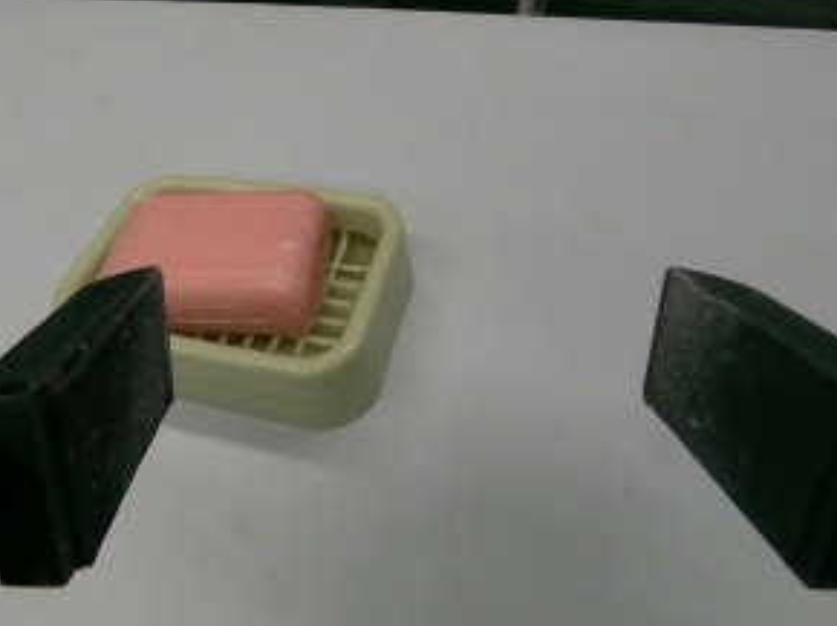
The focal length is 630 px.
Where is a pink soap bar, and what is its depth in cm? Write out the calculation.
Position in the image: (238, 243)
Endpoints: (105, 263), (324, 263)
Span in the image = 324 − 105 = 219 px
Real span ≈ 7.8 cm
Distance from the camera = focal length × real span ÷ span in the image = 630 × 7.8 ÷ 219 = 22.4 cm
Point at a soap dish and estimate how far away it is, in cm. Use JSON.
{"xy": [304, 382], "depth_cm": 19.9}
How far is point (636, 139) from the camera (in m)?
0.292
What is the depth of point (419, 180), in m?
0.294
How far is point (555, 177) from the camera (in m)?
0.283
